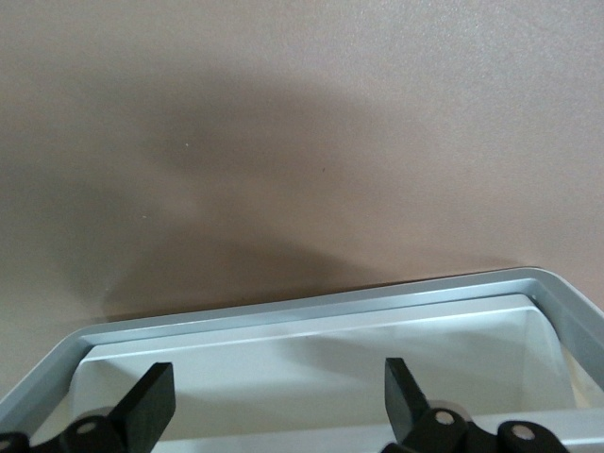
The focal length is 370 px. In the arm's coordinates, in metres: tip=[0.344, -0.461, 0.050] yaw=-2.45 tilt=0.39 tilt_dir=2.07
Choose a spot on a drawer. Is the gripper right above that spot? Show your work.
Drawer: at (311, 316)
Where the gripper would land: (290, 315)
Gap right in the image ≈ 0.012 m
Gap up in the image ≈ -0.001 m
Image right, in the arm's axes = (cos(yaw), sin(yaw)) = (cos(-2.45), sin(-2.45)) = (-0.770, -0.638)
Image up, in the arm's axes = (-sin(yaw), cos(yaw)) = (0.638, -0.770)
Move = gap right × image right + gap up × image up = 0.012 × (-0.770, -0.638) + (-0.001) × (0.638, -0.770) = (-0.010, -0.007) m
New position = tip + move = (0.344, -0.461) + (-0.010, -0.007) = (0.334, -0.468) m
Distance to move = √((-0.010)² + (-0.007)²) = 0.012 m
Lined up (within 0.02 m)? 0.012 < 0.02, so yes
